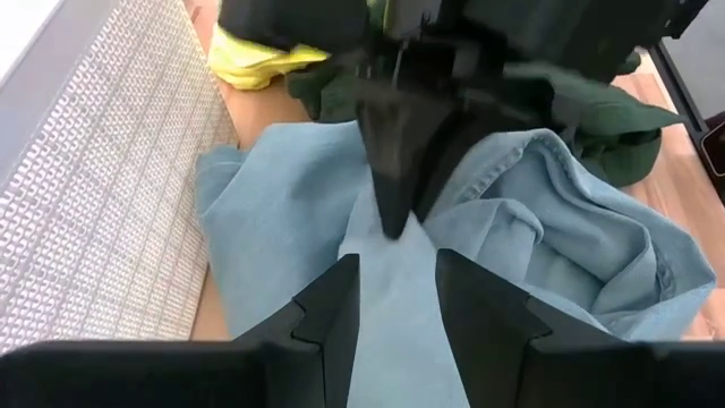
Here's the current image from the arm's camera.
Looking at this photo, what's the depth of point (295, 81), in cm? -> approximately 35.3 centimetres
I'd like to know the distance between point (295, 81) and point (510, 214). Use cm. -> approximately 23.6 centimetres
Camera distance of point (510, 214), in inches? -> approximately 9.4 inches
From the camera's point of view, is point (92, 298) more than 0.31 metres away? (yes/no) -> no
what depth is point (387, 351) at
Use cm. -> approximately 16.8 centimetres
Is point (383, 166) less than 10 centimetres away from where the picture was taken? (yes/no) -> no
